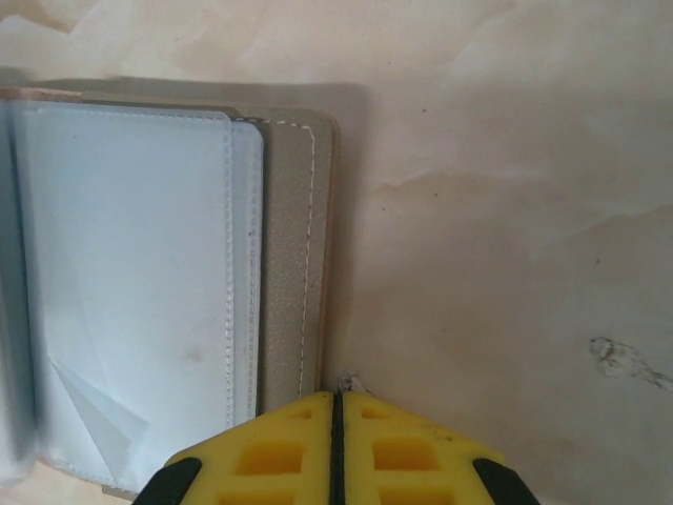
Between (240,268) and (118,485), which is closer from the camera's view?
(240,268)

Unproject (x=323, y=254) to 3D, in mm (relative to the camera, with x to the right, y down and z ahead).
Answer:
(-3, -1, 83)

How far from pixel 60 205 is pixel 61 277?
0.018m

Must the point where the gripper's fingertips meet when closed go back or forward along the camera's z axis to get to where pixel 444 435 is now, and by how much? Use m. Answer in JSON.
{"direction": "back", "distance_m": 0.023}

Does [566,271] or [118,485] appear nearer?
[566,271]

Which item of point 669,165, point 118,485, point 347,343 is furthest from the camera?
point 118,485

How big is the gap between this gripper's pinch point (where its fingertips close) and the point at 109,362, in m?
0.058

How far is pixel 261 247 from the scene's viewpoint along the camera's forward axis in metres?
0.084

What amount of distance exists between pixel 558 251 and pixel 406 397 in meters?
0.043

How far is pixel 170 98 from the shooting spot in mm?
89

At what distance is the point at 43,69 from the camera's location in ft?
0.320

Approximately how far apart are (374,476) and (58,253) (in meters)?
0.088

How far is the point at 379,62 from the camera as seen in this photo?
0.077 meters

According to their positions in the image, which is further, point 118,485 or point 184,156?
point 118,485

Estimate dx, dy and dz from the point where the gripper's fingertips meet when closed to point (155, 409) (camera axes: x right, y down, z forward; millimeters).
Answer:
(-45, 2, 6)

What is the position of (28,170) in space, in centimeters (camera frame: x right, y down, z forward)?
(-7.2, -2.0, 9.6)

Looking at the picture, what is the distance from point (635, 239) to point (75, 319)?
122 mm

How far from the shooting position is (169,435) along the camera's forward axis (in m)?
0.100

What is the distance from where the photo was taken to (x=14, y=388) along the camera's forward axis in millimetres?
108

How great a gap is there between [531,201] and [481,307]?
2.2 cm

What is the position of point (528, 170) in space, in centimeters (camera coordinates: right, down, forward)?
(3.4, -1.5, 7.4)

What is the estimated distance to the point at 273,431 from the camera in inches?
2.85

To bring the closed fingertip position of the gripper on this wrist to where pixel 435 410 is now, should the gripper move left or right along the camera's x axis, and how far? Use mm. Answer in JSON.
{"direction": "right", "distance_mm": 20}

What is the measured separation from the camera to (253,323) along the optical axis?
0.088 m

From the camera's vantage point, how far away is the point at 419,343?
0.281 feet

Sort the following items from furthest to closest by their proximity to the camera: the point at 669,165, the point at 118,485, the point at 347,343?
the point at 118,485 → the point at 347,343 → the point at 669,165

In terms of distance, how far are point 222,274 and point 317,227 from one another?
2.3 cm
